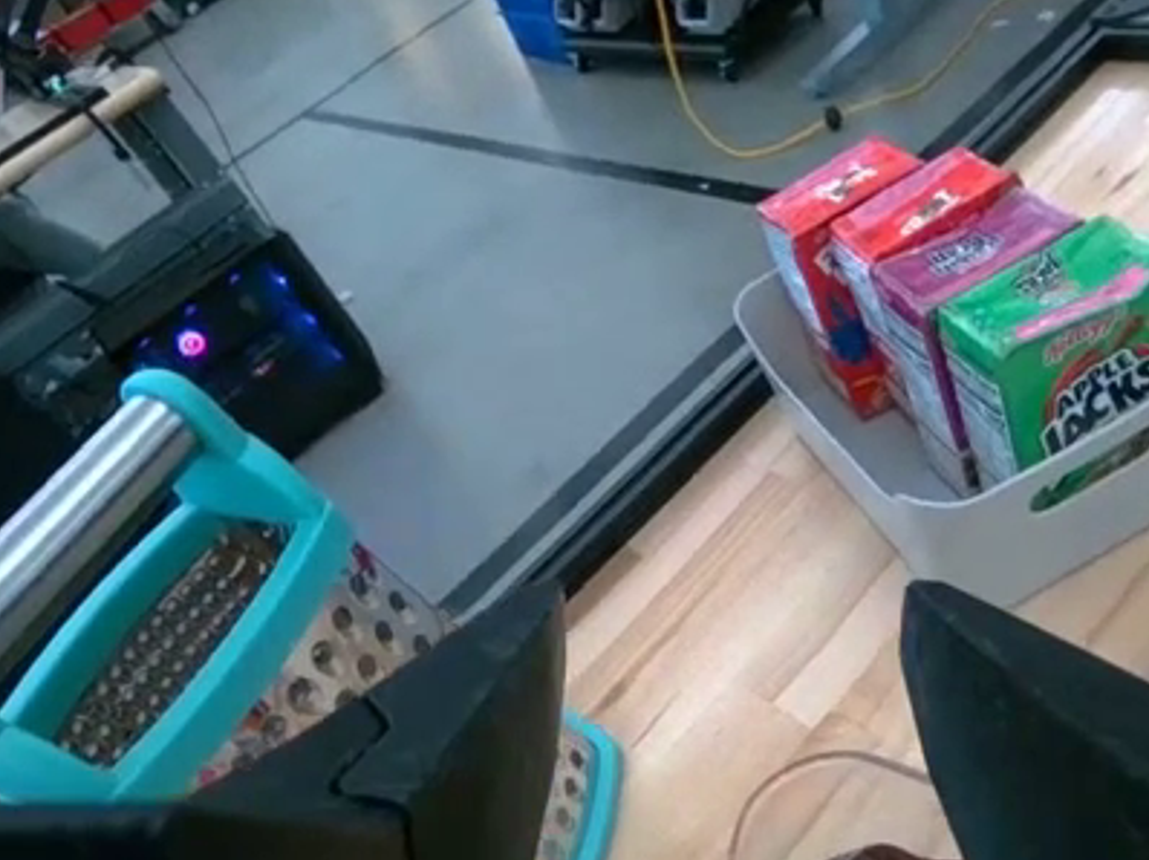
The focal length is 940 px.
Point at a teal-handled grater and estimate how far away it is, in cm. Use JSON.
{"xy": [142, 685], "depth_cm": 29.9}
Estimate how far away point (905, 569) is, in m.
0.426
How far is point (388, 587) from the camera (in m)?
0.310
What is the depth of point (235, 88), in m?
4.645
